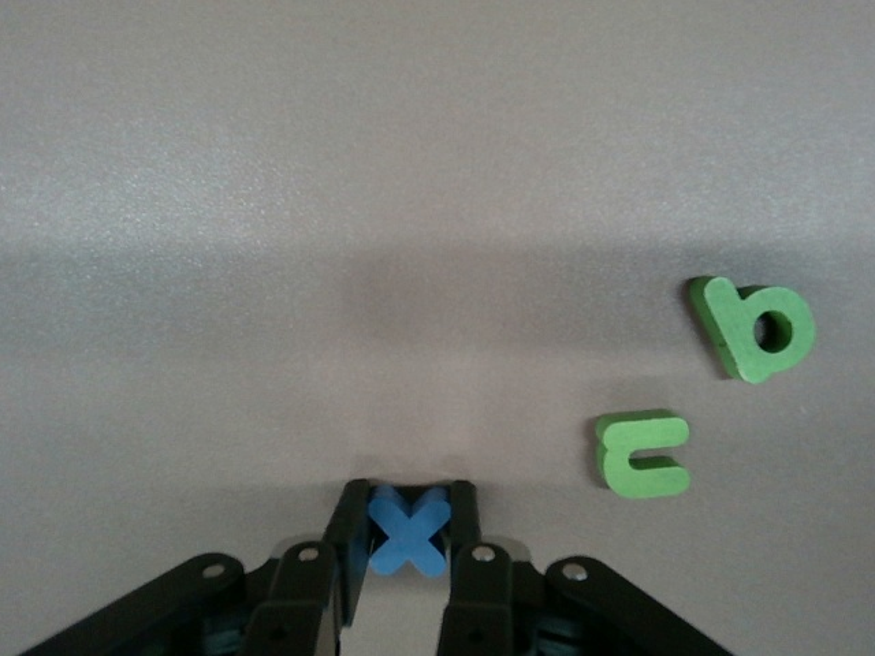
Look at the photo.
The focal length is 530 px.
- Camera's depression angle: 82 degrees
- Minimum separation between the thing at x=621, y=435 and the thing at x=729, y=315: 1.8 cm
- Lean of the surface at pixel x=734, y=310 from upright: 88 degrees
